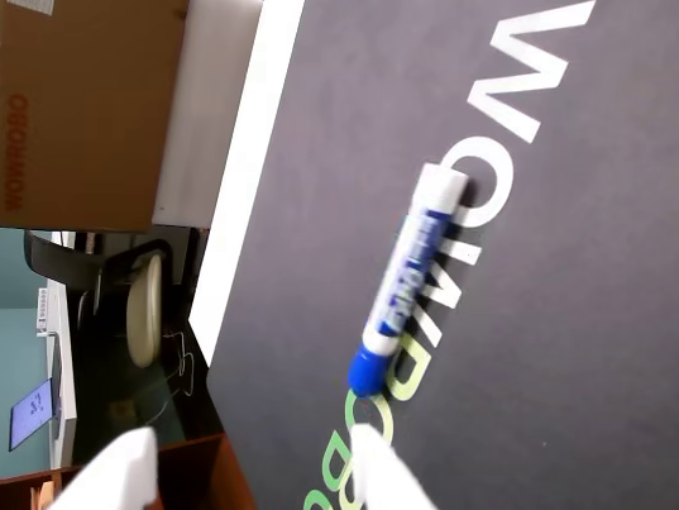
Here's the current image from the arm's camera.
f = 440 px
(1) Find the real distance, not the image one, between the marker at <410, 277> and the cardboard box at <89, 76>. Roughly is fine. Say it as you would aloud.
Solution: six hundred thirty-four millimetres
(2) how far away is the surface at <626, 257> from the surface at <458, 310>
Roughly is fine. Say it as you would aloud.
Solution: sixty-nine millimetres
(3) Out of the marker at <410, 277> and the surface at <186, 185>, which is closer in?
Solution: the marker at <410, 277>
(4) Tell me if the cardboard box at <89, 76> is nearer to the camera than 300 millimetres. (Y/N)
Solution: N
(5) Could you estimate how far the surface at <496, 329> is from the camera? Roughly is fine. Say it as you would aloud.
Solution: one hundred eighty millimetres
